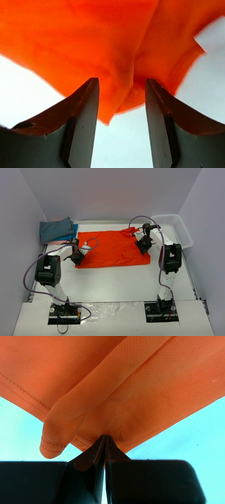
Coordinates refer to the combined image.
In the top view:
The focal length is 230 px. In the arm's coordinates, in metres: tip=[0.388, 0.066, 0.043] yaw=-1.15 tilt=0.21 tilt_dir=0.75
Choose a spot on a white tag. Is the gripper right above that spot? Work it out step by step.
White tag: pixel (214, 34)
Where the gripper would land: (124, 55)
Offset right in the picture ≈ 0.064 m
Offset up in the picture ≈ 0.015 m
Picture right, in the arm's axes = (cos(yaw), sin(yaw)) = (cos(-1.15), sin(-1.15)) = (0.408, -0.913)
Picture up, in the arm's axes = (-sin(yaw), cos(yaw)) = (0.913, 0.408)
Move = offset right × picture right + offset up × picture up = 0.064 × (0.408, -0.913) + 0.015 × (0.913, 0.408) = (0.040, -0.052) m
New position = tip + move = (0.388, 0.066) + (0.040, -0.052) = (0.428, 0.014) m
Length of the move = √(0.040² + (-0.052)²) = 0.066 m
Lined up (within 0.02 m)? 0.066 ≥ 0.02, so no
